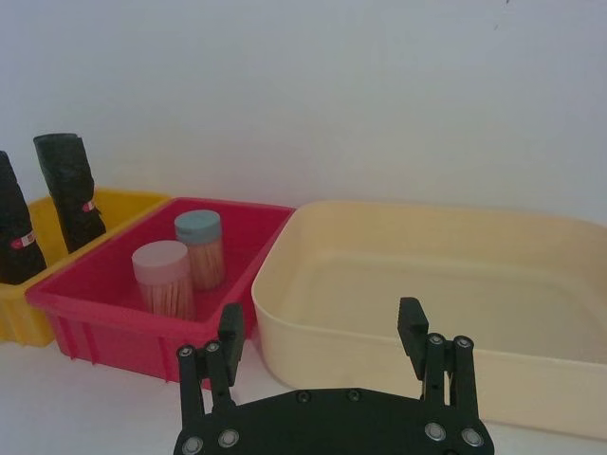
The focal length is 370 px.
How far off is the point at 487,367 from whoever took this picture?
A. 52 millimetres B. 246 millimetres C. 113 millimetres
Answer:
B. 246 millimetres
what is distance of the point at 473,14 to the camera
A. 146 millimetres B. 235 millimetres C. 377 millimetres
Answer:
C. 377 millimetres
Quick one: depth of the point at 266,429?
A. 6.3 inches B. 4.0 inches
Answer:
B. 4.0 inches
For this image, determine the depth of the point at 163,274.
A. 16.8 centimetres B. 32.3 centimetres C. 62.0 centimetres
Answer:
B. 32.3 centimetres
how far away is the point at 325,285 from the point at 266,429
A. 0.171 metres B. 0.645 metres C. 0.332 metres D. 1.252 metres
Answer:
C. 0.332 metres
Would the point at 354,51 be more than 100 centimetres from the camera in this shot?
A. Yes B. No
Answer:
B. No
